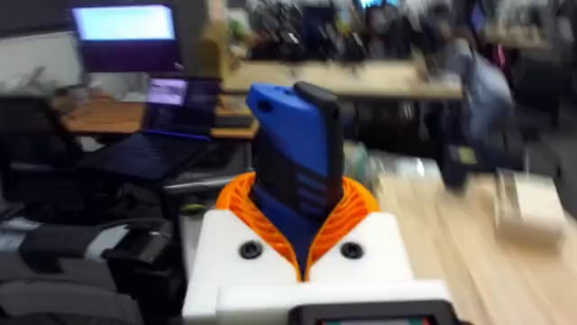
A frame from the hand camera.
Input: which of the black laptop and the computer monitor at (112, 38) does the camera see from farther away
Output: computer monitor
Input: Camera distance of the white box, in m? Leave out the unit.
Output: 0.672
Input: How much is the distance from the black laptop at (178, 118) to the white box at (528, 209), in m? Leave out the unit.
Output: 0.983
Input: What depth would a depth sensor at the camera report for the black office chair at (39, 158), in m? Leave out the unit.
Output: 1.472
